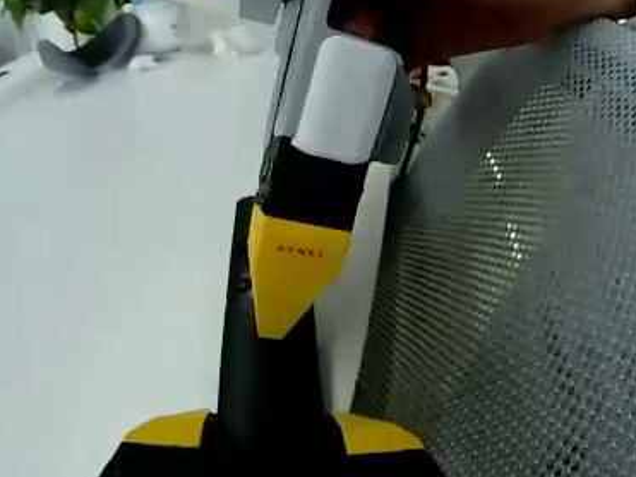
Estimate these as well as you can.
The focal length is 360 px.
The spot at <100, 2> lies at roughly 41.6 cm from the camera.
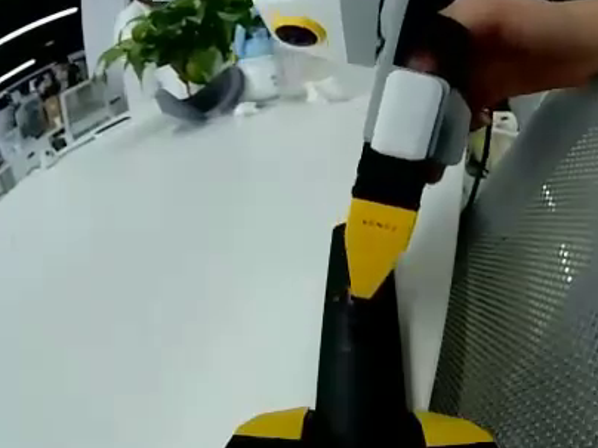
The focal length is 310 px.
The spot at <452, 212> lies at roughly 22.4 cm from the camera.
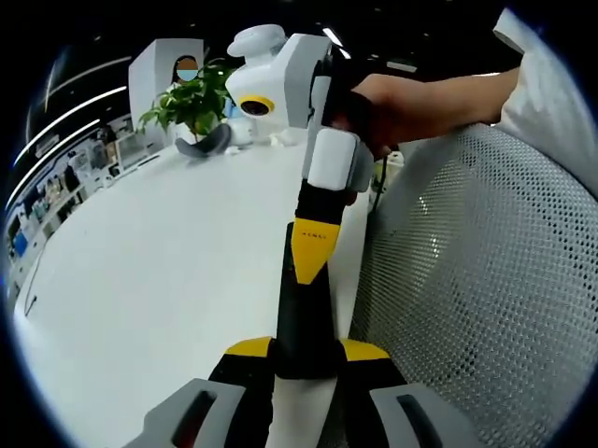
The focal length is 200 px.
The spot at <281, 226> lies at roughly 22.5 cm from the camera.
